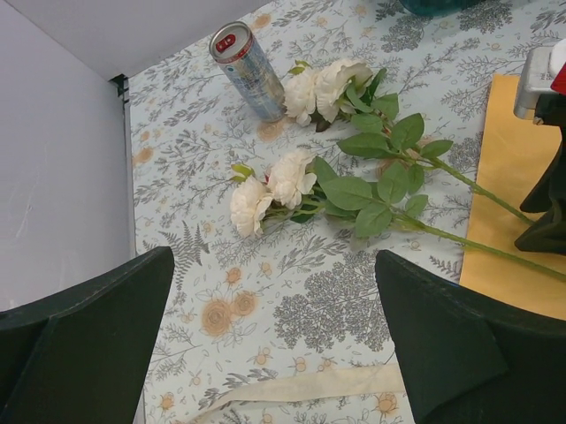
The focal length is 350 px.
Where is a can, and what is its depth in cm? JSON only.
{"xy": [236, 52], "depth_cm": 37.5}
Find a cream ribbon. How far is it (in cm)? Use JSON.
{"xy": [363, 380], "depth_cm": 35.1}
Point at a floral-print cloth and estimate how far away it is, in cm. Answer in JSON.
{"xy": [278, 305], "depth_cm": 40.8}
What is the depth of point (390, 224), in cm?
36.7
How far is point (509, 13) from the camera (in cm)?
41.2
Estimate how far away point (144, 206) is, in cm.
53.7
